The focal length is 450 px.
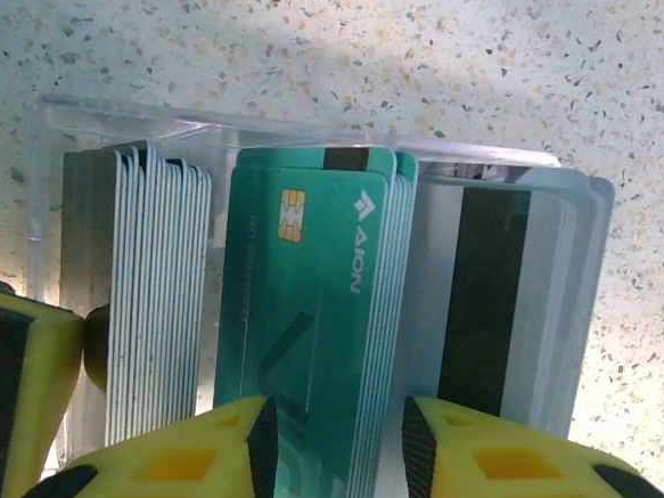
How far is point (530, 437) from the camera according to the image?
0.232 feet

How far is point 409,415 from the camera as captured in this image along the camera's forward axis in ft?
0.29

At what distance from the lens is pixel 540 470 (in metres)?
0.06

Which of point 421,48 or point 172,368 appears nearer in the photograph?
point 172,368

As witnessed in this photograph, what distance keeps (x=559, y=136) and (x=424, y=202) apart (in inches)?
3.98

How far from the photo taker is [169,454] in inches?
2.78

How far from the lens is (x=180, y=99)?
5.09 inches

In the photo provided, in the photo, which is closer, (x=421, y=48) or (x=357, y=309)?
(x=357, y=309)

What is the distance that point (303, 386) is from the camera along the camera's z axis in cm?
9.3

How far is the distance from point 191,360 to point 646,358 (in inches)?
7.20

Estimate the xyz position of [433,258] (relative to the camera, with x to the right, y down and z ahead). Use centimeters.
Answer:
(2.0, 0.2, 8.6)

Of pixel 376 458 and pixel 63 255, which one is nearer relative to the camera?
pixel 376 458

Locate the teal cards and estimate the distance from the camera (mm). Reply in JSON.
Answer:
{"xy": [310, 294], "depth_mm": 91}

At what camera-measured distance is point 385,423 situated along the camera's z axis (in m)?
0.09

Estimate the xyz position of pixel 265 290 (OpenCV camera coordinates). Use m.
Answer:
(-0.015, 0.009, 0.103)

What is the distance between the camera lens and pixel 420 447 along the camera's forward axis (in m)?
0.08

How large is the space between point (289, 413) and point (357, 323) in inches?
1.16

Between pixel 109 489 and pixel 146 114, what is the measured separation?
0.10 metres
